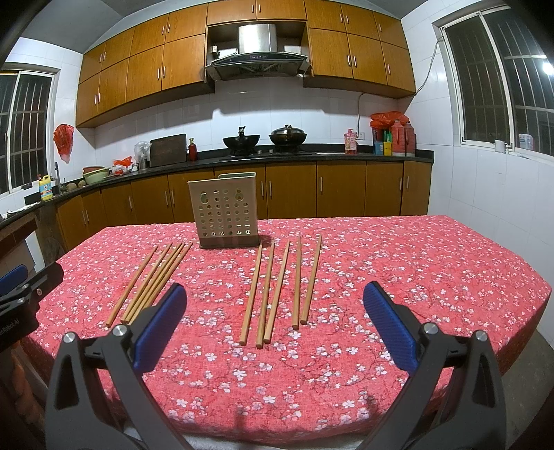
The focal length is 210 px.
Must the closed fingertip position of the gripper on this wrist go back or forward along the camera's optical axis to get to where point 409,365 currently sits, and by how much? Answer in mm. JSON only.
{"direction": "back", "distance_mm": 73}

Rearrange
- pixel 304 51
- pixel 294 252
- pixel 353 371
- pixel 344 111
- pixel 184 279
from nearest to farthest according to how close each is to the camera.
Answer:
1. pixel 353 371
2. pixel 184 279
3. pixel 294 252
4. pixel 304 51
5. pixel 344 111

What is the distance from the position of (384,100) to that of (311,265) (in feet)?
7.920

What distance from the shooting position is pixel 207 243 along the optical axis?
435 mm

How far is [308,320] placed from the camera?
238 millimetres

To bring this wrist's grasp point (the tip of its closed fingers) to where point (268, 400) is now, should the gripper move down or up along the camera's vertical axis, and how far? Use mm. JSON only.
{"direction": "down", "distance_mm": 116}

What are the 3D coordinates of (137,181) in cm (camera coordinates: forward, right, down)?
(145.2, -113.1, -36.6)

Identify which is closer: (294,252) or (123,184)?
(294,252)

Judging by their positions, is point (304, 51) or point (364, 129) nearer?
point (304, 51)

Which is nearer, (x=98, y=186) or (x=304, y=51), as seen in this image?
(x=98, y=186)

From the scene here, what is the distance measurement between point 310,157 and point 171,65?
1.504 metres

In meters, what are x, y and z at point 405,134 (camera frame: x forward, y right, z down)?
(1.662, 1.262, -0.889)

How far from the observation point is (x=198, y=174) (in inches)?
58.49

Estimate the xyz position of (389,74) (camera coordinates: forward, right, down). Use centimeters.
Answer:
(144.9, 109.4, -145.8)

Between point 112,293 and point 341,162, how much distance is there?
1601 mm

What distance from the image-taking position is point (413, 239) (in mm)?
427

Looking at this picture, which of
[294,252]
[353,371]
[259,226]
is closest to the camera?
[353,371]

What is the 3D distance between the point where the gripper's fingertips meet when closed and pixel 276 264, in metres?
0.238

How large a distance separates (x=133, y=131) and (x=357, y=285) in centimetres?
255.1

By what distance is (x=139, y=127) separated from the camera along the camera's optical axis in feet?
5.918

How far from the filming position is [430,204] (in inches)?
65.62

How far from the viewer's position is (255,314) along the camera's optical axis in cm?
25.2

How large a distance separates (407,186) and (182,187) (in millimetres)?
1886

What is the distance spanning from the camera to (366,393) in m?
0.134

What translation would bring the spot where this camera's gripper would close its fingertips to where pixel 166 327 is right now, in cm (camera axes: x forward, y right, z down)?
(-4.8, -5.2, 1.1)

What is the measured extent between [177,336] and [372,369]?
21.7 cm

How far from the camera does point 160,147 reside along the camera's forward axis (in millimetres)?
1849
